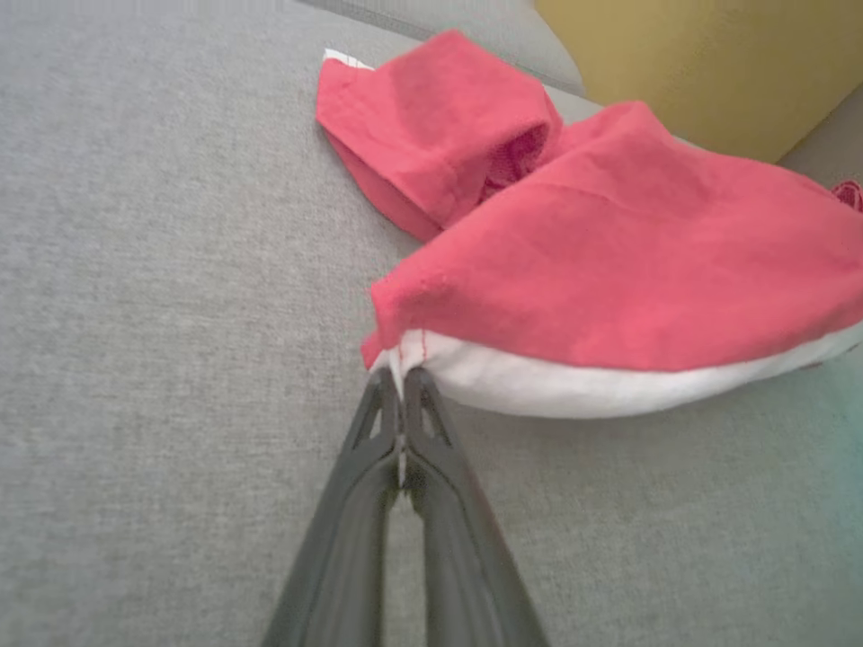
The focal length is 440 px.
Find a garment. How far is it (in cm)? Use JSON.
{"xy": [641, 272], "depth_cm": 15.7}
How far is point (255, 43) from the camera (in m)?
0.23
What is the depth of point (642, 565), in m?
0.14
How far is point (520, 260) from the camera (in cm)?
12.7
